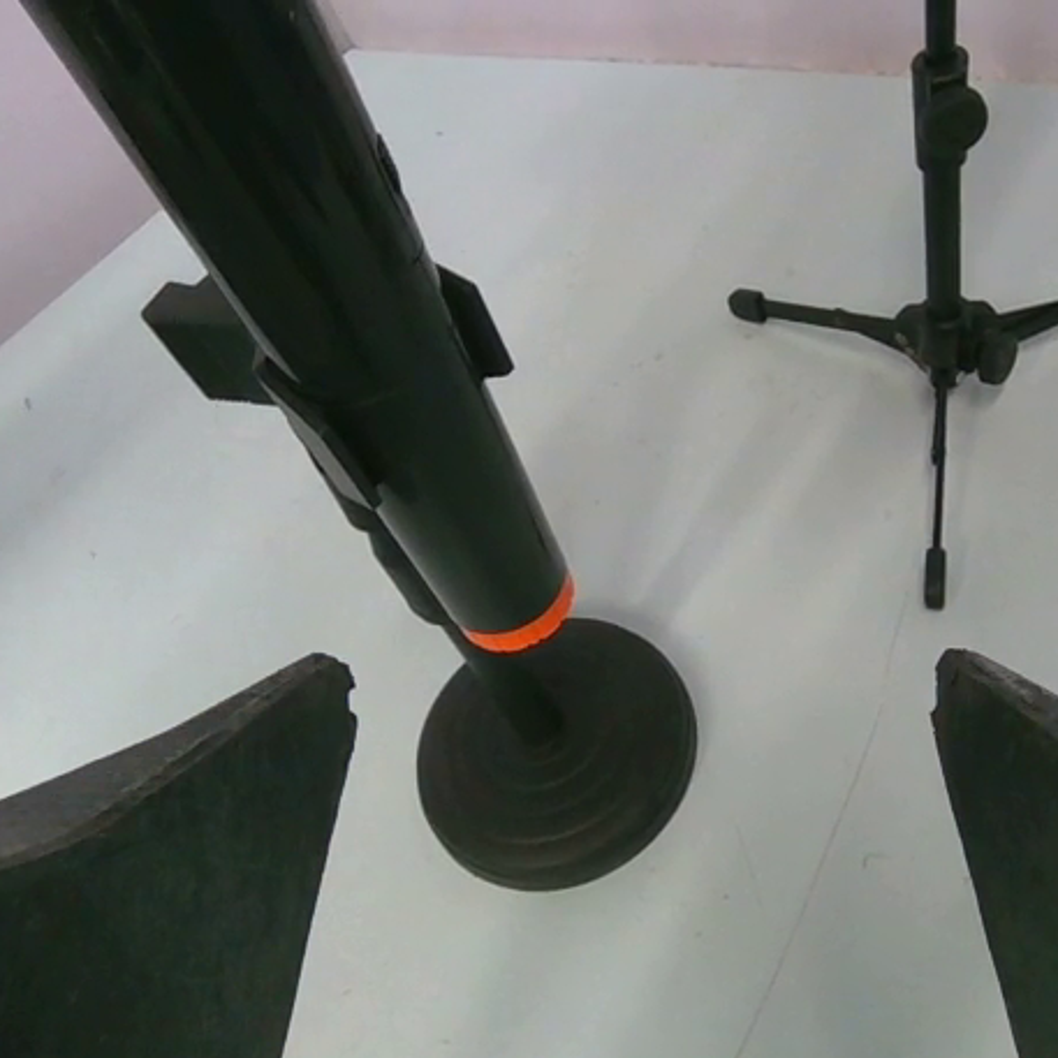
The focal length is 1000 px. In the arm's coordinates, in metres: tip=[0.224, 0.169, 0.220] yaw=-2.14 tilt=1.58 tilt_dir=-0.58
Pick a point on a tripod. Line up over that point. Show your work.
Tripod: pixel (952, 334)
Going straight down, the gripper lands at: (824, 1038)
Gap right in the image ≈ 0.090 m
Gap up in the image ≈ 0.255 m
Image right, in the arm's axes = (cos(yaw), sin(yaw)) = (cos(-2.14), sin(-2.14)) = (-0.539, -0.842)
Image up, in the arm's axes = (-sin(yaw), cos(yaw)) = (0.842, -0.539)
Move = gap right * image right + gap up * image up = 0.090 * (-0.539, -0.842) + 0.255 * (0.842, -0.539) = (0.166, -0.213) m
Target = tip + move = (0.224, 0.169) + (0.166, -0.213) = (0.390, -0.044) m
Distance to move = sqrt(0.166^2 + (-0.213)^2) = 0.270 m
Lined up to begin with (within 0.02 m)? 0.270 >= 0.02, so no
